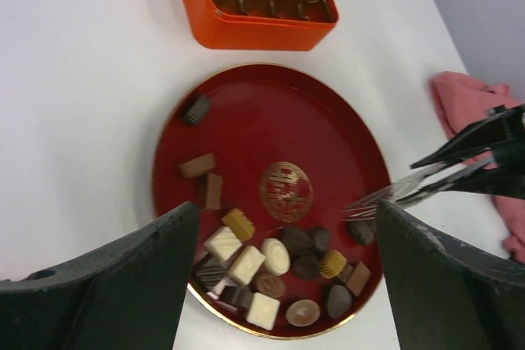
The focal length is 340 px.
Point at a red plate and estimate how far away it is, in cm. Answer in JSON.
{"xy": [278, 123], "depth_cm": 41.0}
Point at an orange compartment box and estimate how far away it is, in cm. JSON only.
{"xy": [253, 12], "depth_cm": 38.9}
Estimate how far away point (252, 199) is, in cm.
36.1
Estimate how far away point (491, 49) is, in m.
0.74
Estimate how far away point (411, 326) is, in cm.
10.3
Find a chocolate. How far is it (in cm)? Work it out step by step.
Pixel: (304, 311)
Edge pixels: (288, 321), (318, 305)
Size in pixels = sqrt((318 - 288)^2 + (321 - 305)^2) = 34 px
Actual size: about 3.6 cm
Distance = focal length * actual size / size in pixels = 340 * 3.6 / 34 = 36.0 cm
